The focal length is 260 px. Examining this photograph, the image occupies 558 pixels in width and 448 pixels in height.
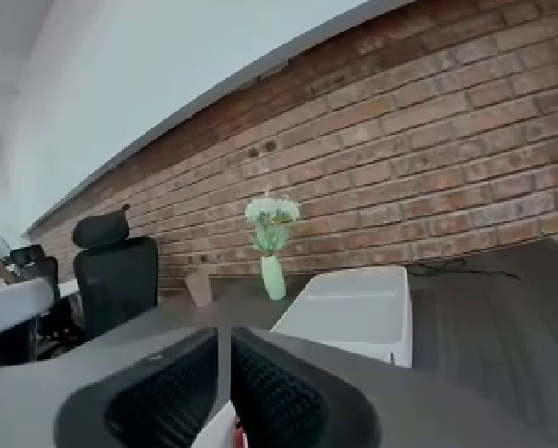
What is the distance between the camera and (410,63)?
604 millimetres

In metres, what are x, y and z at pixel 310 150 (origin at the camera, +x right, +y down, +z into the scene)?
(0.102, -0.226, 0.792)

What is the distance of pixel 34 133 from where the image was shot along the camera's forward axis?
165.8 centimetres

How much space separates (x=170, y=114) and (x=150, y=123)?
0.13 meters

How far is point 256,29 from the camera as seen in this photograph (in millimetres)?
625

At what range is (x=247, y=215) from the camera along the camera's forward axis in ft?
2.35

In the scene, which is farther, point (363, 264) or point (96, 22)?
point (96, 22)

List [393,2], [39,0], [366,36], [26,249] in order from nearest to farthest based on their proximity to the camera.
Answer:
1. [393,2]
2. [366,36]
3. [39,0]
4. [26,249]

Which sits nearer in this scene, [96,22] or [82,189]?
[96,22]

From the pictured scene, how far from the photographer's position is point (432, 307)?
1.640ft

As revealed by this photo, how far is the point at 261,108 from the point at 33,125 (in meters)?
2.46

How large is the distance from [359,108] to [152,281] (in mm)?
969

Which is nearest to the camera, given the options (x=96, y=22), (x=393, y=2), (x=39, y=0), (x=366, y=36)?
(x=393, y=2)

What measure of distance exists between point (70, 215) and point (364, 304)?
2427mm

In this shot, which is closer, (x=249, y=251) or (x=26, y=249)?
(x=249, y=251)

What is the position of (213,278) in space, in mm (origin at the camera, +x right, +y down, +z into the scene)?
(-280, 241, 1090)

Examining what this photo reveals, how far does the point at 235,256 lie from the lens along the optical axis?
3.375ft

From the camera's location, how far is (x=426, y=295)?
553 mm

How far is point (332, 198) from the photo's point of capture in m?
0.80

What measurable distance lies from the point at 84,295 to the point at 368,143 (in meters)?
1.35

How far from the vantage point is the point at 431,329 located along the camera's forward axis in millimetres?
435

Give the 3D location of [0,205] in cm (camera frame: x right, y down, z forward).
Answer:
(-432.5, -21.9, 263.2)

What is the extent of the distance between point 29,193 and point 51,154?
46.51 inches
